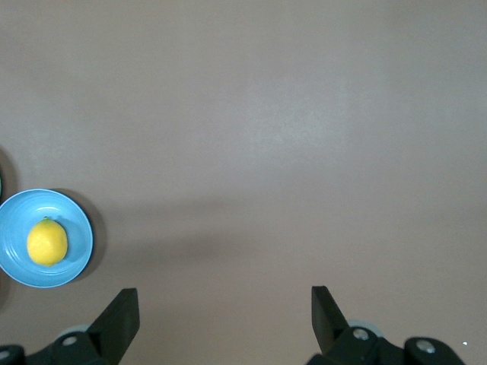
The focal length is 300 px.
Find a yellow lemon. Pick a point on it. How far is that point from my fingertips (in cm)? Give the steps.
Where the fingertips would meet: pixel (225, 290), depth ≈ 16.4 cm
Yellow lemon: pixel (47, 243), depth ≈ 54.0 cm
Ahead = object depth - fingertip depth = 54.0 - 16.4 = 37.6 cm
Right of the fingertips ≈ -35.5 cm
Down from the fingertips ≈ 5.1 cm
Total distance = sqrt(ahead^2 + right^2 + down^2) = sqrt(37.6^2 + (-35.5)^2 + 5.1^2) = 52.0 cm
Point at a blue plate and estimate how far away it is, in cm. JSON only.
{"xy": [77, 227], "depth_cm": 58.8}
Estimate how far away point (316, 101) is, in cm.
57.7
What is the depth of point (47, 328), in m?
0.62
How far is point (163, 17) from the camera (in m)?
0.56
